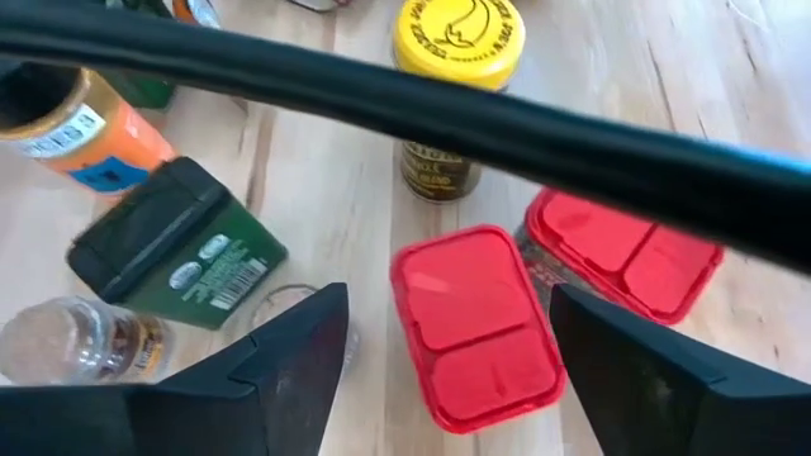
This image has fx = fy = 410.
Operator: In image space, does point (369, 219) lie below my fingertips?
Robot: No.
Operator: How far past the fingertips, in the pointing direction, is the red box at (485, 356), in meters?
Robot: 0.016 m from the fingertips.
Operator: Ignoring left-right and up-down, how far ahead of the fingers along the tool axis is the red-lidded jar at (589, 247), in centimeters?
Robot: 4.1 cm ahead.
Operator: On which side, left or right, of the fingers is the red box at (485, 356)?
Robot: Right, I think.
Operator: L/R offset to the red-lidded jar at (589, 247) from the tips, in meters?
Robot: About 0.053 m to the right, I think.
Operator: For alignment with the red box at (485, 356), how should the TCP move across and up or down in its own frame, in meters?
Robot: You'd move 0.014 m to the right and 0.031 m down.
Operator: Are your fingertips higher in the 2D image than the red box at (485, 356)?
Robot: Yes.
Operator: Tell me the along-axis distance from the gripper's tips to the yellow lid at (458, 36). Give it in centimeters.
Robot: The yellow lid at (458, 36) is 6.6 cm ahead.
